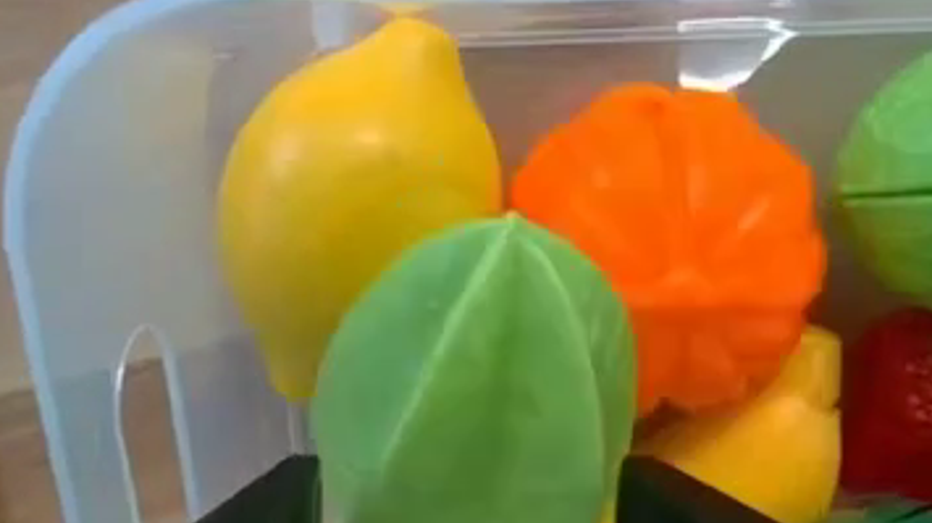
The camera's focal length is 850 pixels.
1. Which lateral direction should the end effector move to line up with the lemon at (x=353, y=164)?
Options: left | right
left
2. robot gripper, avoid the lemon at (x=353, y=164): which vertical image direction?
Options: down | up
down
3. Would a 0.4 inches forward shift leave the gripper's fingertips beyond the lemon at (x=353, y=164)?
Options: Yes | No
No
